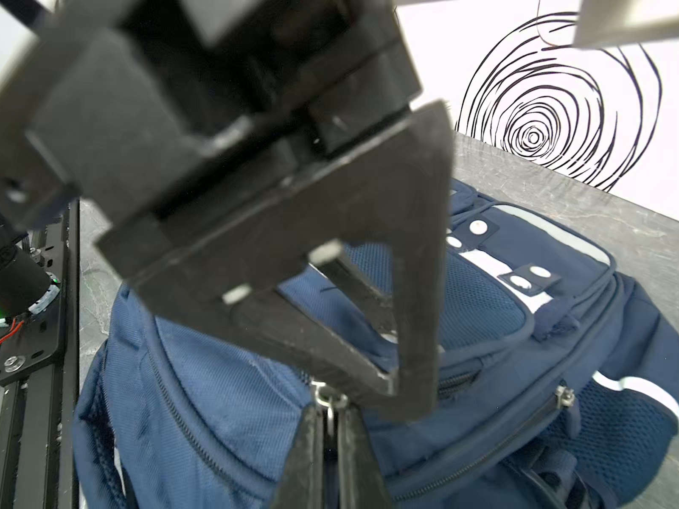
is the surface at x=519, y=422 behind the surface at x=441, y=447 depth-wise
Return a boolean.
True
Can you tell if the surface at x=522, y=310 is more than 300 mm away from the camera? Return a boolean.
False
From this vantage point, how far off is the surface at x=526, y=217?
307 mm.
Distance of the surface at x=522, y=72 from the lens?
532 mm.
